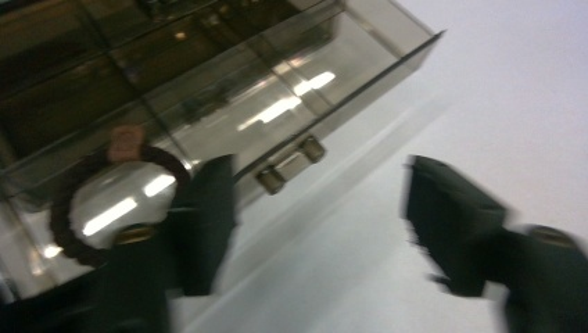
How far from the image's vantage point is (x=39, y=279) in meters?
0.156

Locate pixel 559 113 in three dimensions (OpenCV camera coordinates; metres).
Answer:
(0.195, -0.040, 0.220)

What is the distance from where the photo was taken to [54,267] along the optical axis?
0.159 meters

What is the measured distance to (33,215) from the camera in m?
0.170

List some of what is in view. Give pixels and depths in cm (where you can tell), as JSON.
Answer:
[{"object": "pulled-out drawer", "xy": [210, 117], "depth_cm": 20.5}, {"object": "dark hair tie", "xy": [75, 208]}]

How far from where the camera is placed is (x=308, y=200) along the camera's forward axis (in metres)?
0.181

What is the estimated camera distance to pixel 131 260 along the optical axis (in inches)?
2.31

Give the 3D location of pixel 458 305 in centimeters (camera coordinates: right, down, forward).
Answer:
(8.7, 7.4, 15.8)

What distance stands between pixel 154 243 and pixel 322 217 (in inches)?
4.86

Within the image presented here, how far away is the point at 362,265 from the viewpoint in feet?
0.542

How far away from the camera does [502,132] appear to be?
209 millimetres

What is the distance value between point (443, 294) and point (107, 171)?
0.678ft

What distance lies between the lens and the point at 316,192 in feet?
0.603

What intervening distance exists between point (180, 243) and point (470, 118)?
0.709ft

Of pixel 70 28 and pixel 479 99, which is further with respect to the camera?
pixel 479 99

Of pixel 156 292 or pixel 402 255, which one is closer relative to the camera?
pixel 156 292

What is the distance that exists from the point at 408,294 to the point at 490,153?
0.372 ft

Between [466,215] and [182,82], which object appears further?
[182,82]
